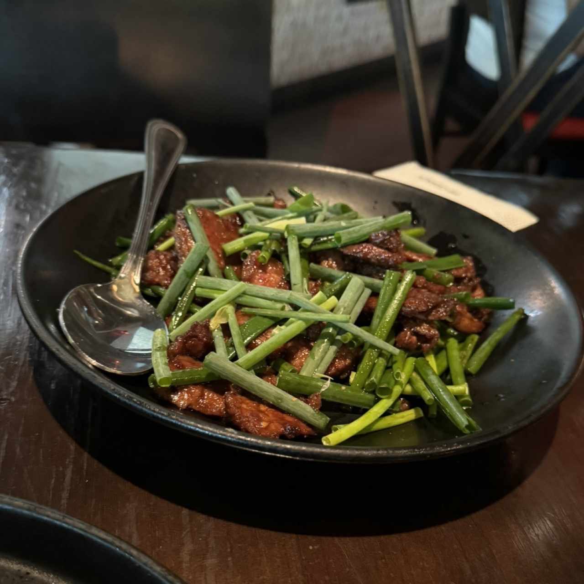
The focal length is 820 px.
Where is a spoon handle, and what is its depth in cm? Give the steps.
Position in the image: (152, 189)
Endpoints: (131, 283), (168, 122)
Size in the image = √((168 − 131)² + (283 − 122)²) = 165 px
Real size ≈ 9.1 cm
Distance = focal length × real size ÷ size in the image = 820 × 9.1 ÷ 165 = 45.2 cm
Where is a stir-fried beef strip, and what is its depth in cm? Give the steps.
Position in the image: (262, 418)
Endpoints: (225, 405), (314, 434)
Size in the image = √((314 − 225)² + (434 − 405)²) = 94 px
Real size ≈ 3.9 cm
Distance = focal length × real size ÷ size in the image = 820 × 3.9 ÷ 94 = 34.0 cm
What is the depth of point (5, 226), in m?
0.466
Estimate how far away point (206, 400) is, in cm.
35.1
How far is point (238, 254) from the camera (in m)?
0.431
